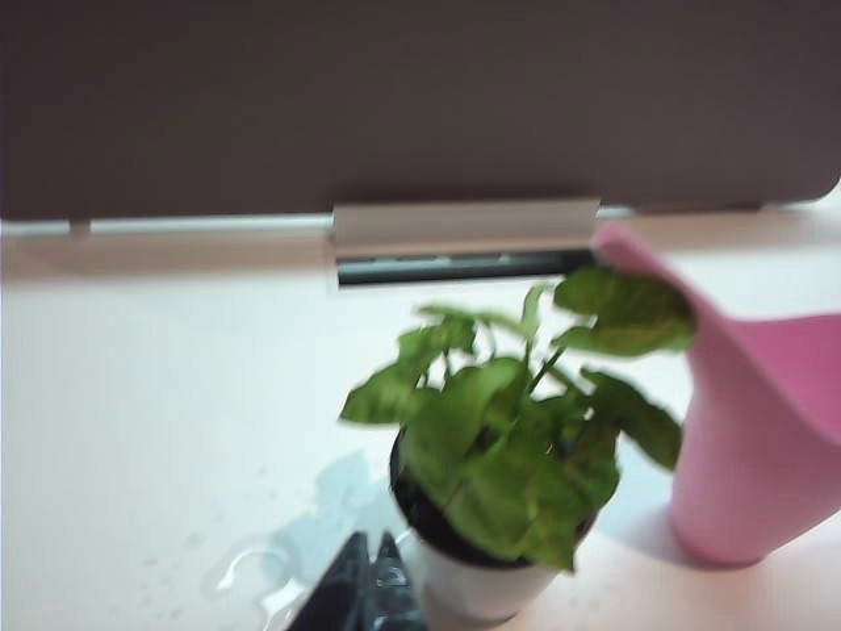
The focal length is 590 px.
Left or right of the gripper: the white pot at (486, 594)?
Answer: right
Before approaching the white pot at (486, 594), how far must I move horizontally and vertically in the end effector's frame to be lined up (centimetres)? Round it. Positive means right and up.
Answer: 4, -26
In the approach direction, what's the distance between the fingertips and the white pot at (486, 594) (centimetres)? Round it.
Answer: 19
